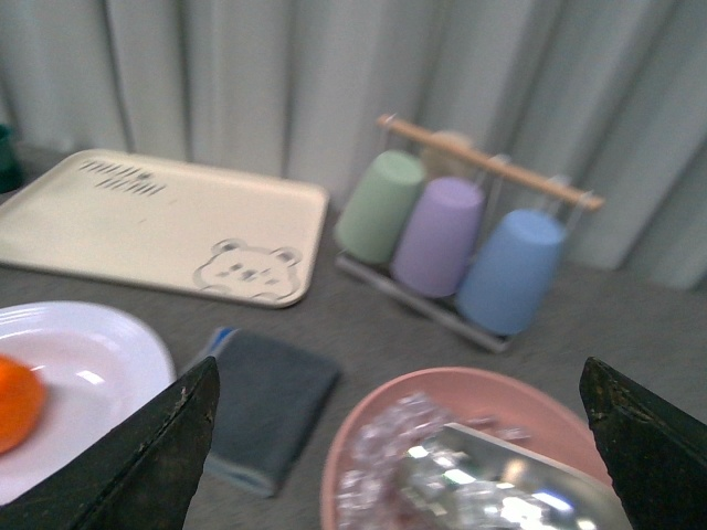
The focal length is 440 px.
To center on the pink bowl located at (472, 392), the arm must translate right.
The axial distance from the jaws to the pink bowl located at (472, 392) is 16.5 cm.
